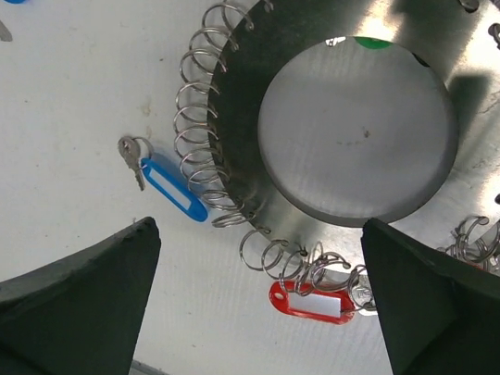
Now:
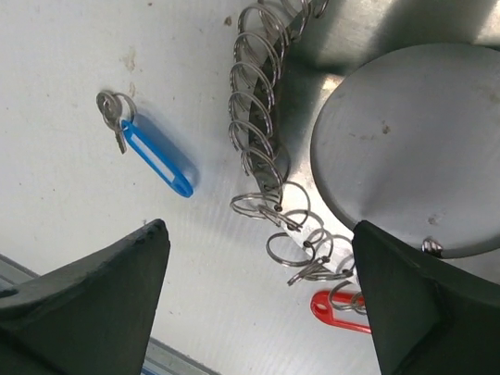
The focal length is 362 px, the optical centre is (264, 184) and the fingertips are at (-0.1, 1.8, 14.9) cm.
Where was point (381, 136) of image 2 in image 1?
[363, 140]
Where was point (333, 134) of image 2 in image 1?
[323, 145]
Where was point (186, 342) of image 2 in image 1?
out of view
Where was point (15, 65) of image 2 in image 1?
[45, 126]
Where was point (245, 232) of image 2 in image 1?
[257, 250]
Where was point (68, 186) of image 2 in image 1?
[91, 231]
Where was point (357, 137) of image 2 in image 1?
[344, 144]
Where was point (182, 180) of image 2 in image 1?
[198, 205]
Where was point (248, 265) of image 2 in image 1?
[263, 281]
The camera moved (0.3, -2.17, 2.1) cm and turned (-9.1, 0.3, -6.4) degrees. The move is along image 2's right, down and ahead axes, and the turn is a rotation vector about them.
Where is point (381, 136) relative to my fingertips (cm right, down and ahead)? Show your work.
Match in image 1: (363, 140)
Lens distortion: small
With the camera's turn undone = (363, 140) rotated by (9.1, -0.3, 6.4) degrees = (372, 92)
Shift in y = 92 - 136 = -44 px
Pixels from centre = 92 - 184 = -92 px
Depth = (focal length * move down - pixels from centre * move ahead) / shift = (362 * (-2.17) - (-92) * 2.1) / (-44) = (-785.54 - (-193.2)) / (-44) = -592.34 / (-44) = 13.5 cm
Right of the camera = (x - centre x) * depth / focal length = (381 - 264) * 13.5 / 362 = 4.4 cm
Down from the camera = (y - centre y) * depth / focal length = (136 - 184) * 13.5 / 362 = -1.8 cm
From the fingertips = (right, down, depth) - fingertips = (4.4, -1.8, 13.5) - (-0.1, 1.8, 14.9) = (4.5, -3.6, -1.4) cm
Between the fingers? no
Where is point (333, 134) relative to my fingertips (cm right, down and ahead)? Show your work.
Match in image 1: (323, 145)
Lens distortion: small
With the camera's turn undone = (323, 145) rotated by (9.1, -0.3, 6.4) degrees = (330, 93)
Shift in y = 93 - 134 = -41 px
Pixels from centre = 93 - 184 = -91 px
Depth = (focal length * move down - pixels from centre * move ahead) / shift = (362 * (-2.17) - (-91) * 2.1) / (-41) = (-785.54 - (-191.1)) / (-41) = -594.44 / (-41) = 14.5 cm
Right of the camera = (x - centre x) * depth / focal length = (333 - 264) * 14.5 / 362 = 2.8 cm
Down from the camera = (y - centre y) * depth / focal length = (134 - 184) * 14.5 / 362 = -2.0 cm
From the fingertips = (right, down, depth) - fingertips = (2.8, -2.0, 14.5) - (-0.1, 1.8, 14.9) = (2.9, -3.8, -0.4) cm
Between the fingers? no
